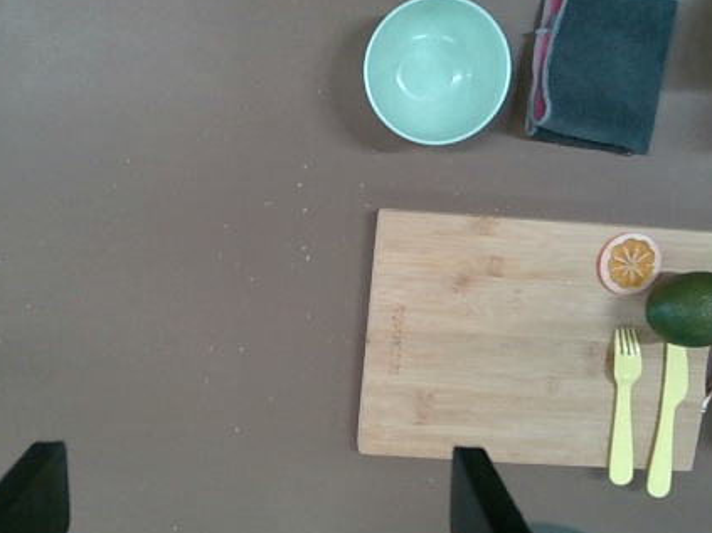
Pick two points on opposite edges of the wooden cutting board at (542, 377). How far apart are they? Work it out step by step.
Physical span ≈ 23.5 cm
Opposite edges: (537, 463), (553, 223)
Span in pixels = sqrt((553 - 537)^2 + (463 - 223)^2) = 241 px
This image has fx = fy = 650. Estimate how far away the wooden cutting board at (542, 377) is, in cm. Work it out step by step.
Distance from the camera = focal length * physical span / span in pixels = 650 * 23.5 / 241 = 63.4 cm
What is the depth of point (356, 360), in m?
0.62
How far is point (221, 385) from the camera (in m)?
0.63
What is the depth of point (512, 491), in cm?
64.6
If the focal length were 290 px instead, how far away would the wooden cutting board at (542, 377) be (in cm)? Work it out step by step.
Distance from the camera = focal length * physical span / span in pixels = 290 * 23.5 / 241 = 28.3 cm
